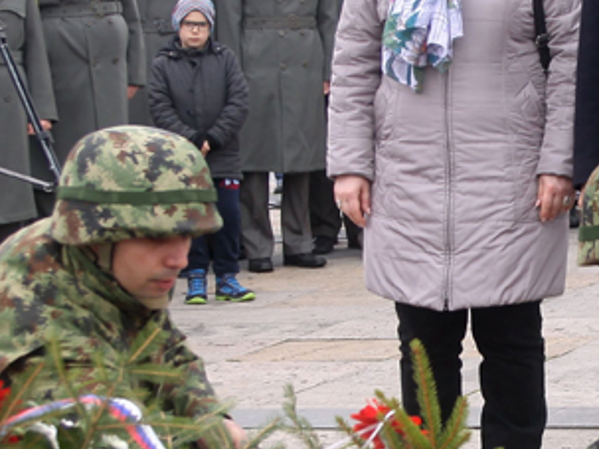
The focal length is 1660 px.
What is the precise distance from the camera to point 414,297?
15.0ft

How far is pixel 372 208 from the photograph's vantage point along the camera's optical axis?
15.6ft

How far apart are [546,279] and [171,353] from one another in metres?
1.33

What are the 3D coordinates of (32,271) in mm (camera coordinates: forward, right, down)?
(3438, -551, 98)

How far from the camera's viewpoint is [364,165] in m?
4.70

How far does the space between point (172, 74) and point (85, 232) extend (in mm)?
6150

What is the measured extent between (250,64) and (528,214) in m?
6.02

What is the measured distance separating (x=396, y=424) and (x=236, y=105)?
6.52 metres

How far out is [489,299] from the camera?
4484 mm

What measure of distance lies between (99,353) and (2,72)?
521cm

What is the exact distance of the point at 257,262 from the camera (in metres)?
10.1

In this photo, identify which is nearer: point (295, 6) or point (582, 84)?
point (582, 84)

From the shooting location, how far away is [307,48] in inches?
414

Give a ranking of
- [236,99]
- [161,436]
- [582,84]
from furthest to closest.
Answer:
[236,99] → [582,84] → [161,436]

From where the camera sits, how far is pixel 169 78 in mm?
9383

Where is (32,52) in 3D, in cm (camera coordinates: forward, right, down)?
(797, -128, -83)

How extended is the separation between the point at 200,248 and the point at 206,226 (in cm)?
597

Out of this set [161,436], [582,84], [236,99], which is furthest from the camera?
[236,99]

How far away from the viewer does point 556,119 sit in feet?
15.1

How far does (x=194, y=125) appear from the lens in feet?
30.7

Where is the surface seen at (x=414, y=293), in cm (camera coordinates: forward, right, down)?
(456, 31, 19)

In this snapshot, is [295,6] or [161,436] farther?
[295,6]

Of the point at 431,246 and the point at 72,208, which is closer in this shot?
the point at 72,208
